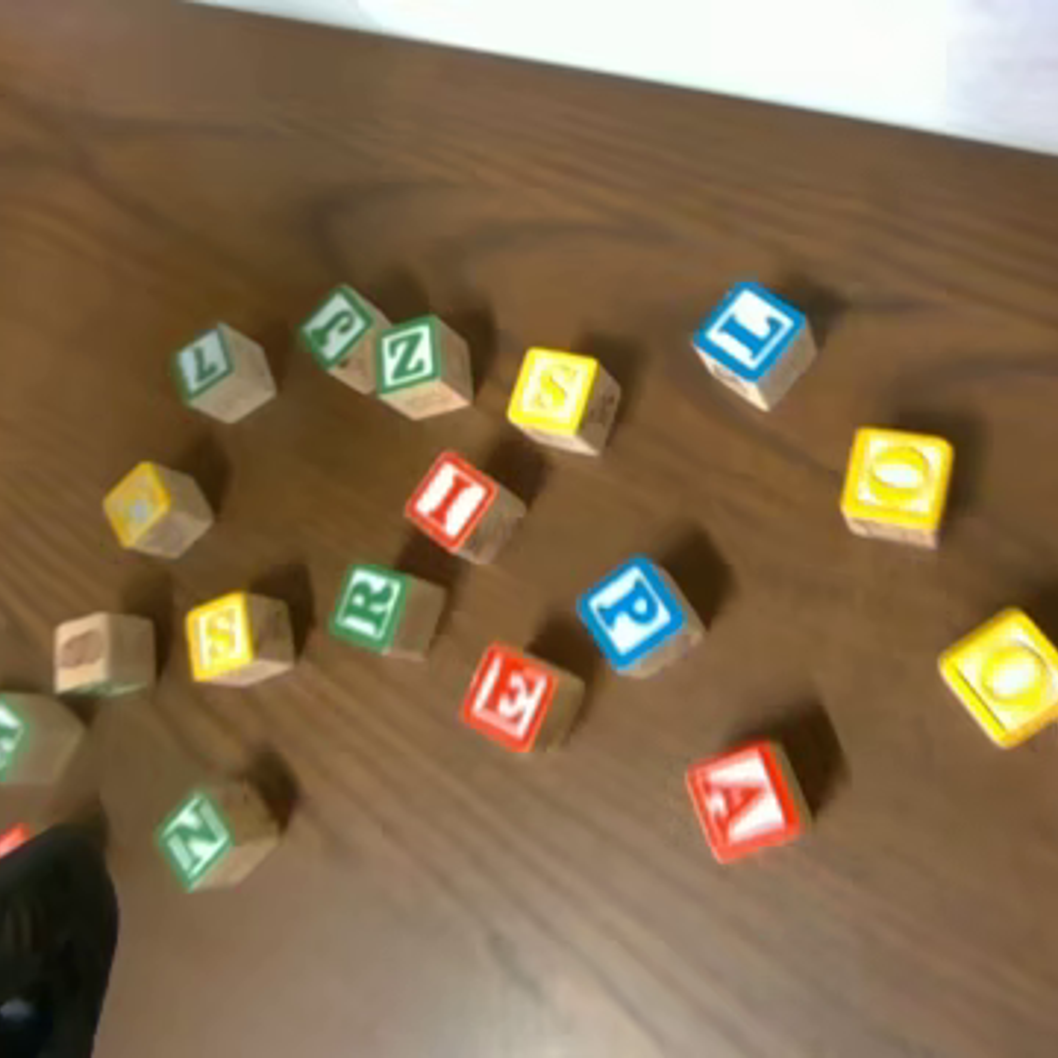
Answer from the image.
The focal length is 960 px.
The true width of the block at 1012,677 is 0.03 meters.
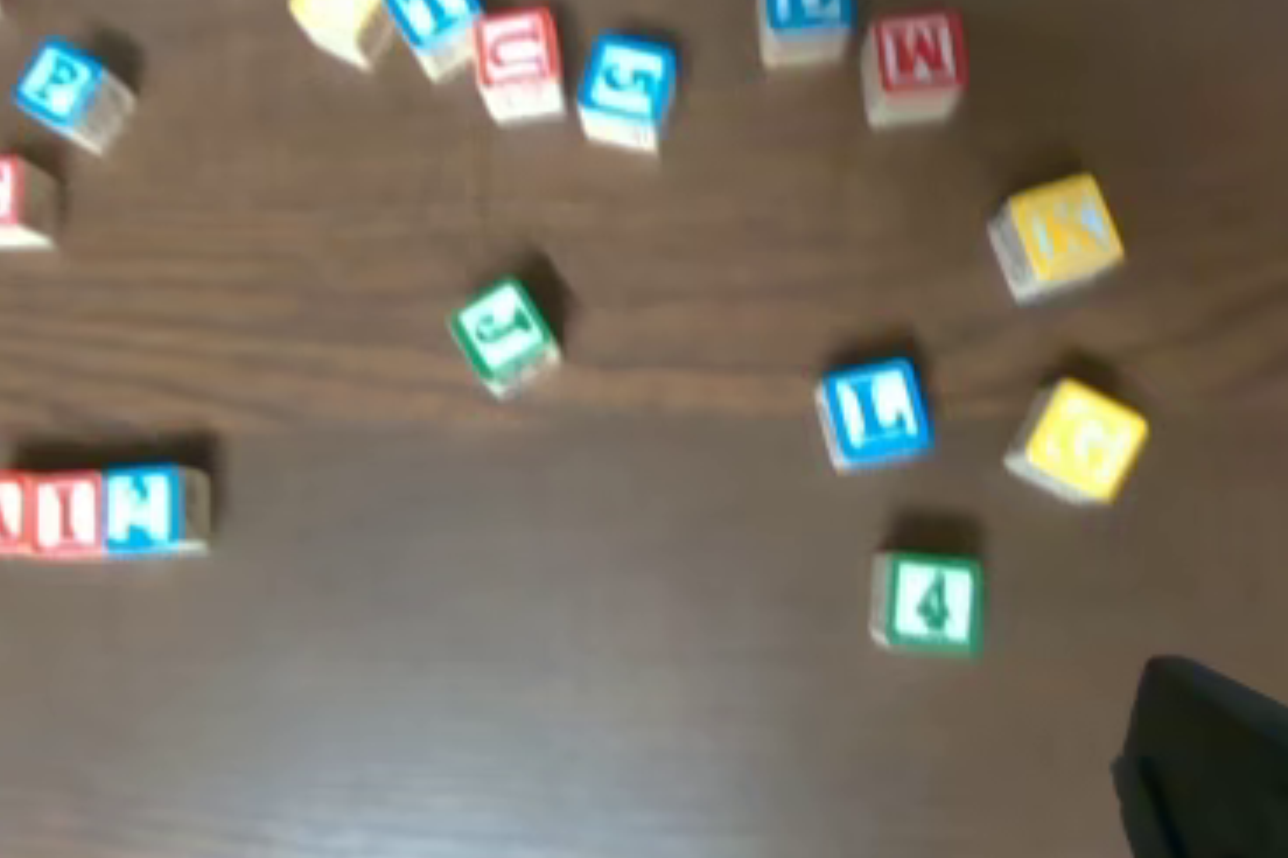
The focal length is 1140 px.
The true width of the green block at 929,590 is 0.03 meters.
